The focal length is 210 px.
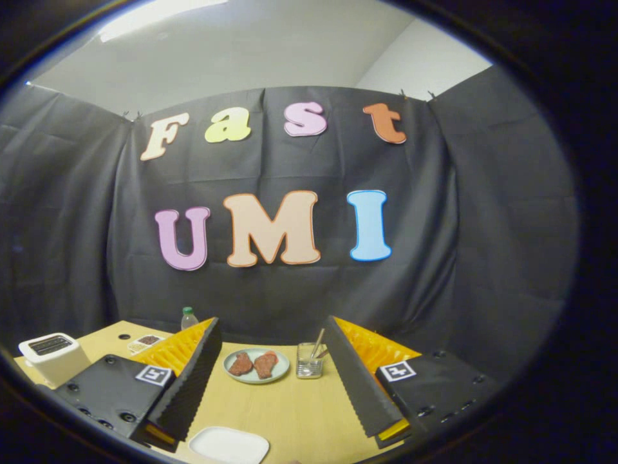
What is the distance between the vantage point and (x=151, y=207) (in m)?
0.79

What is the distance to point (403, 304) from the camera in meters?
0.81

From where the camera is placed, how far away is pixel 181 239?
0.78 meters

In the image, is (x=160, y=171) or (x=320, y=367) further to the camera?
(x=160, y=171)

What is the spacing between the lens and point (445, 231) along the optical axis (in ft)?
2.68

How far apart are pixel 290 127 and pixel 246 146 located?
22.9 cm

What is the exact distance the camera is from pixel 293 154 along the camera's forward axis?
838 mm

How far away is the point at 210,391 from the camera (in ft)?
1.14

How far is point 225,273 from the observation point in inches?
30.70

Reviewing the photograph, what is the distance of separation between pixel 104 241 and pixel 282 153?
101.7cm

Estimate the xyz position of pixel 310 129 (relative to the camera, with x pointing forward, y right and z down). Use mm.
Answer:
(858, 24, -531)

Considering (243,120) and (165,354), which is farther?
(243,120)

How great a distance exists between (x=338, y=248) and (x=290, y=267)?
204mm

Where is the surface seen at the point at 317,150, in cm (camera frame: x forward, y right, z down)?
(84.3, 4.7, -39.8)

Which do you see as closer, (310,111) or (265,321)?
(265,321)

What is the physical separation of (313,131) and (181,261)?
885mm

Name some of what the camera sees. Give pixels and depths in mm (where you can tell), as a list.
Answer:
- pale round plate (257,366): 494 mm
- wooden table (297,412)
- white toaster (53,356)
- white tray (229,444)
- green cap (187,310): 507 mm
- black cloth wall (52,225)

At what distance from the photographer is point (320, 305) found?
0.79 metres
